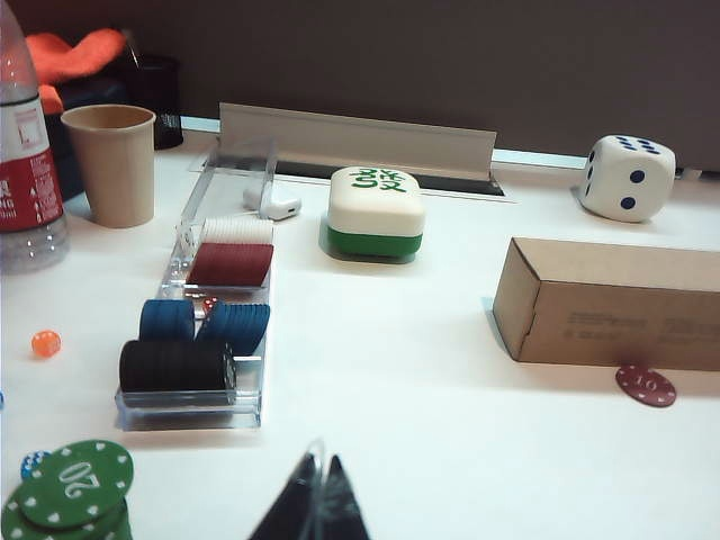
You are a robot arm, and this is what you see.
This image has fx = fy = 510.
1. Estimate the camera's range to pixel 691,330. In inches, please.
13.9in
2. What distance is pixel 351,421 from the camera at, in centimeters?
29.8cm
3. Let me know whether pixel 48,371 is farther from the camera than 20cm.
yes
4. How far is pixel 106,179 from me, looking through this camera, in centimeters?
43.7cm
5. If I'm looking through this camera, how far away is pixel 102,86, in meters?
0.536m
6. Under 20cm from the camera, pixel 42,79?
no
